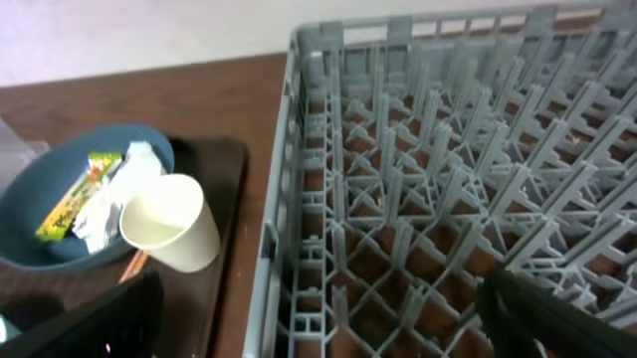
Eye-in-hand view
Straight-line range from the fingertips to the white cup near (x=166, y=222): 0.271 m.
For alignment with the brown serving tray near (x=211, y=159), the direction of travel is left.
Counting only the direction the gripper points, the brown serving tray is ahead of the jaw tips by 0.332 m.
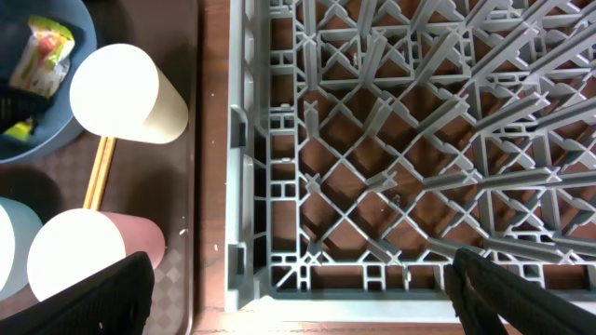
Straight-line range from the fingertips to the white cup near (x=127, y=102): 0.212 m.
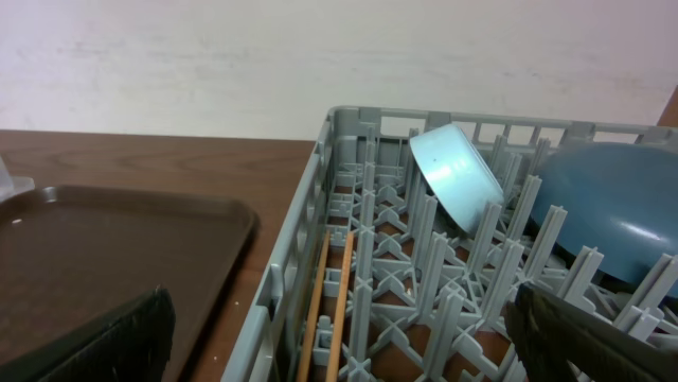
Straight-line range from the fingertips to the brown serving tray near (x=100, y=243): 0.363 m.
